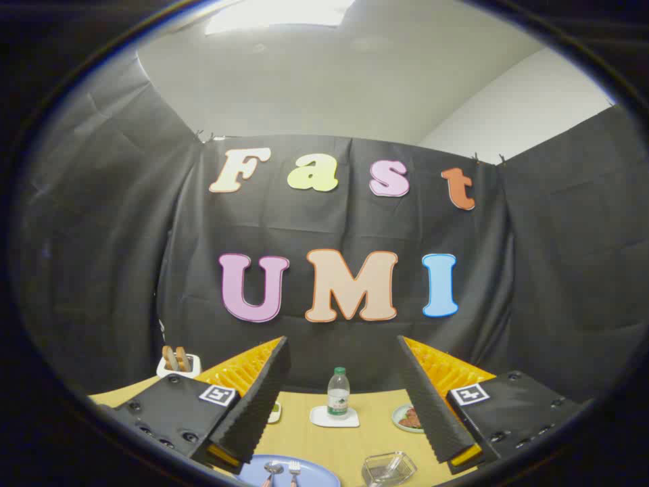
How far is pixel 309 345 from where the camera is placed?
72.6cm

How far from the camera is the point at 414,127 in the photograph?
2.104 metres

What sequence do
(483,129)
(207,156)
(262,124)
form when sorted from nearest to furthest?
(207,156) < (483,129) < (262,124)

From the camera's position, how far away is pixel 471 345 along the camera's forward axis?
0.697 metres

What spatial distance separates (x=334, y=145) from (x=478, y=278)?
0.972 m

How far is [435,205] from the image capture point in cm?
87.6

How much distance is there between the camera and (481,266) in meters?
0.781

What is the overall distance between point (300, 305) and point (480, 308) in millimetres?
743

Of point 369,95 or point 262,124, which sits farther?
point 262,124

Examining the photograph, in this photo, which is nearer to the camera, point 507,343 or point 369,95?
point 507,343

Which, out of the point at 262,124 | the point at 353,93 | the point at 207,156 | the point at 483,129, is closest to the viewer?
the point at 207,156

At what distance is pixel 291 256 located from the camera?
2.697 feet

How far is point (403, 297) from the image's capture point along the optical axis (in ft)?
2.523

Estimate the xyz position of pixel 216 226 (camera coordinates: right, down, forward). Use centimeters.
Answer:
(-46.2, -8.7, 86.7)

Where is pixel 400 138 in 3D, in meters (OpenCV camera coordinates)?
(0.888, -1.500, 2.322)

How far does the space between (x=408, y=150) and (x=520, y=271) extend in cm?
87.4

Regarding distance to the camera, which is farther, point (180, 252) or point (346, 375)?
point (180, 252)

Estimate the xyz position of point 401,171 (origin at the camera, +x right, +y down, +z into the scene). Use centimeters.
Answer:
(34.6, -38.5, 92.6)

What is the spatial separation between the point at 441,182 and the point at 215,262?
3.569 feet

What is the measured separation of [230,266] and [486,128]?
2002mm

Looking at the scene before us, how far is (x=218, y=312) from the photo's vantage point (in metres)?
0.762

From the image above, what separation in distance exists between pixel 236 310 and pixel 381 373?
619 mm

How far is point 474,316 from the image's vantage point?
0.721 m
